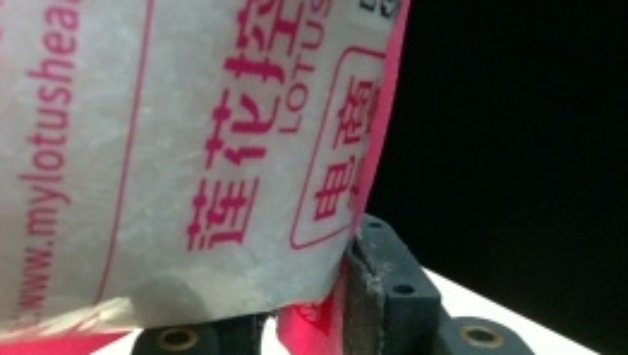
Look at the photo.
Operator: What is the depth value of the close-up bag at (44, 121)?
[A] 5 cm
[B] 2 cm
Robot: A
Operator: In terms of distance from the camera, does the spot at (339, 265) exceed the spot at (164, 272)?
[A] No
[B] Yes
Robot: B
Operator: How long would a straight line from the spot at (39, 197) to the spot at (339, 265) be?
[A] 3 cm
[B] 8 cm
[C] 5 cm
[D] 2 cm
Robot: C
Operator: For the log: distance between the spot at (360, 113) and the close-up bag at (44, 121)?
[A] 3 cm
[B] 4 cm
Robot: B
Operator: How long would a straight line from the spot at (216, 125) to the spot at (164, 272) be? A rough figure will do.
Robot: 2 cm
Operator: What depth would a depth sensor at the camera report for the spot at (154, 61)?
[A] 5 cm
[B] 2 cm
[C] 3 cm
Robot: A
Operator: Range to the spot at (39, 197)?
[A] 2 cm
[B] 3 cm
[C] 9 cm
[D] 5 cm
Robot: D
